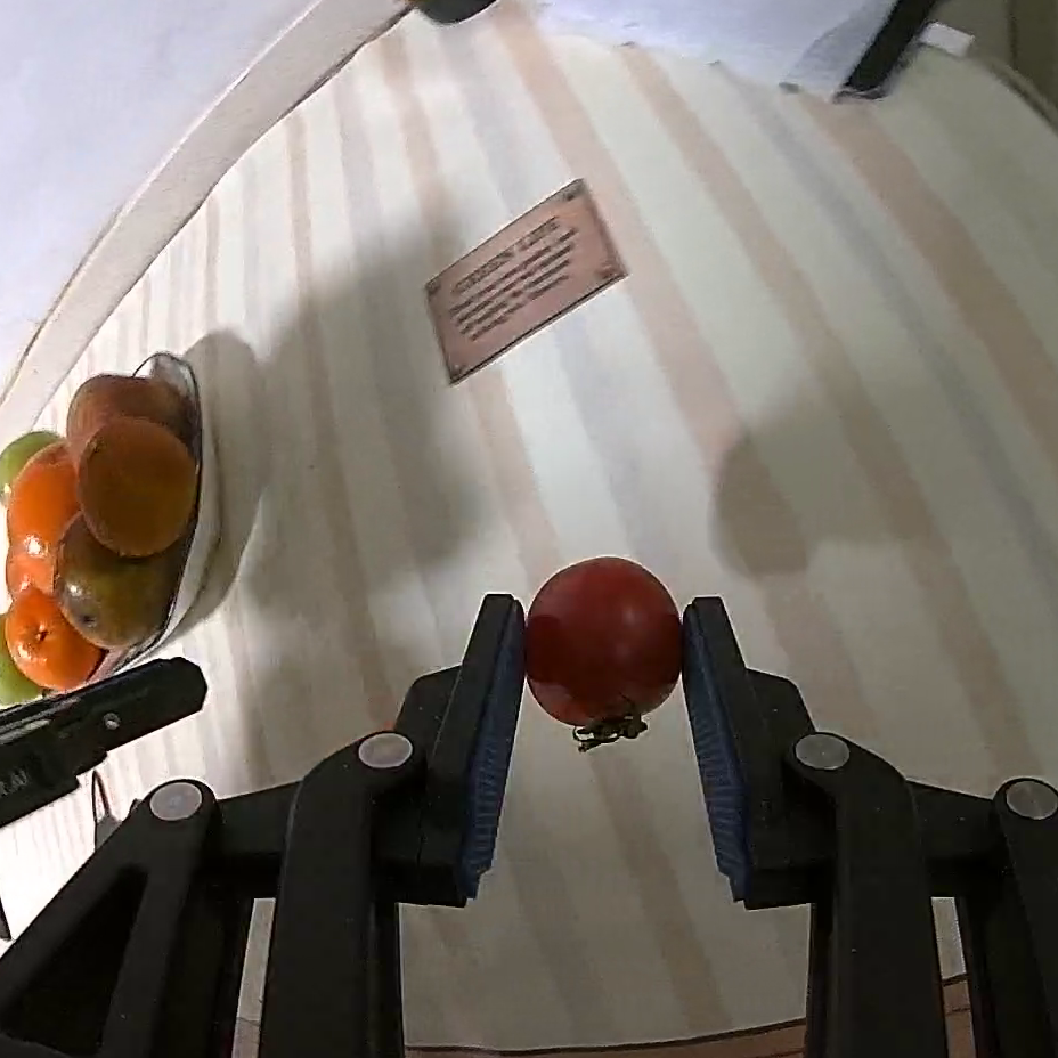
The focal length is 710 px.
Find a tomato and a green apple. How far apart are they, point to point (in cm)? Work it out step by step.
Tomato: pixel (602, 642), depth ≈ 11.5 cm
Green apple: pixel (13, 457), depth ≈ 30.5 cm
Offset in the image plane ≈ 34.4 cm
Depth offset = 30.5 − 11.5 = 19.0 cm
Distance = √(offset in the image plane² + depth offset²) = √(34.4² + 19.0²) = 39.3 cm
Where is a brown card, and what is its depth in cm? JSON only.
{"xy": [545, 261], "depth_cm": 23.8}
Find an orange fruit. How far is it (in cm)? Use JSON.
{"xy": [139, 478], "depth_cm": 23.2}
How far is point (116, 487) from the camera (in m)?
0.227
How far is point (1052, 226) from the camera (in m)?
0.159
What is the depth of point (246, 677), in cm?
26.2
